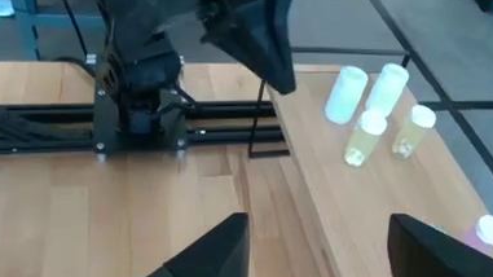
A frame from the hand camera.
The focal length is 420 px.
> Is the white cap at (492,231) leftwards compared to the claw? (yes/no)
no
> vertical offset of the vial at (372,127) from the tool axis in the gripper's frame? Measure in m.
The TCP, moving up or down in gripper coordinates to center on the vial at (372,127), needs to go 0.057 meters down.
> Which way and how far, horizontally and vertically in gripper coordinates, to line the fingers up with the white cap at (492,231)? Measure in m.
The gripper should go 0.175 meters to the right and 0.125 meters down.
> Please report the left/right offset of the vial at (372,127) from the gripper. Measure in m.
0.083 meters to the right, more or less.
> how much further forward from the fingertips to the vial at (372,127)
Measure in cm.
It's 30.9 centimeters.
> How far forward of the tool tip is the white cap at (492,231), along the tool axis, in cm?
It's 22.2 centimeters.
